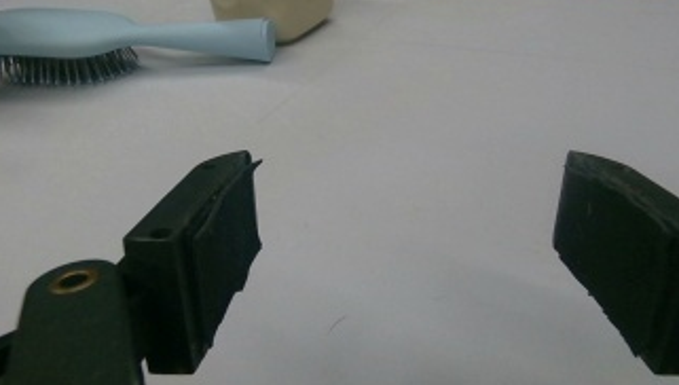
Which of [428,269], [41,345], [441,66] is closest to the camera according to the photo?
[41,345]

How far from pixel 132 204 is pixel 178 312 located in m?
0.169

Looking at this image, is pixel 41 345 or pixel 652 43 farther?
pixel 652 43

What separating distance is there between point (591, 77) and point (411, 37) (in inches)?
5.30

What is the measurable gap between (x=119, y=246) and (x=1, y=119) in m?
0.183

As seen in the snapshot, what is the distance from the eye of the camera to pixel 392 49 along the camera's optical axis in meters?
0.332

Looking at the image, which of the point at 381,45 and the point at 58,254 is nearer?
the point at 58,254

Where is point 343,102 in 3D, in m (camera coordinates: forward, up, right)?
(0.277, 0.055, 0.003)

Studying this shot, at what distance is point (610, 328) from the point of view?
143 millimetres

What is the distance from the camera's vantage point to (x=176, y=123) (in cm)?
28.0

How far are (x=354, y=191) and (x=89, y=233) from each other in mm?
118

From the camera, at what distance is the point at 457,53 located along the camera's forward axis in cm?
31.3

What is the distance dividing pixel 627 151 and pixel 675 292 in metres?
0.169

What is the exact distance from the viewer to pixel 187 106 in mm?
295

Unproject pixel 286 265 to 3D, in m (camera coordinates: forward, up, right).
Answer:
(0.181, -0.028, -0.020)

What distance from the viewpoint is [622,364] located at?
0.439ft

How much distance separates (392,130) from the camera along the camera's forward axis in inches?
9.72

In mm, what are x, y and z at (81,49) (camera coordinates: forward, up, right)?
(318, 97, -175)

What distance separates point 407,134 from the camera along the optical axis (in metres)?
0.242

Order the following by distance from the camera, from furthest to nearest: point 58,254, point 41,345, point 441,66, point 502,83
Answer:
point 441,66, point 502,83, point 58,254, point 41,345

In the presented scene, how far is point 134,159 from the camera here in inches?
9.98

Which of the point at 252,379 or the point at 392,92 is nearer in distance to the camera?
the point at 252,379

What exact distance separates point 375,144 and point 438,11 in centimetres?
20.8
